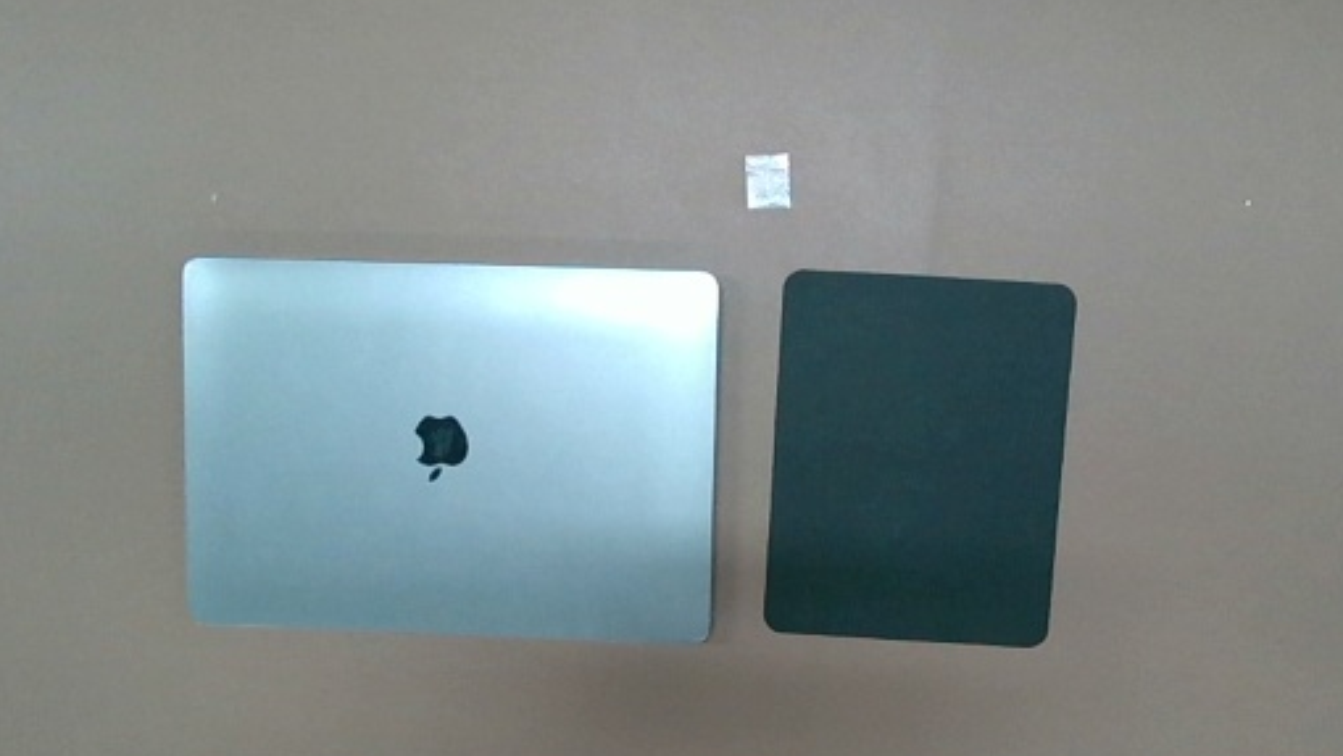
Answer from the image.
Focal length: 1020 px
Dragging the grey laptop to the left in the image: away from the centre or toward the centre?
away from the centre
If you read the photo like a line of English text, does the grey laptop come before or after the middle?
before
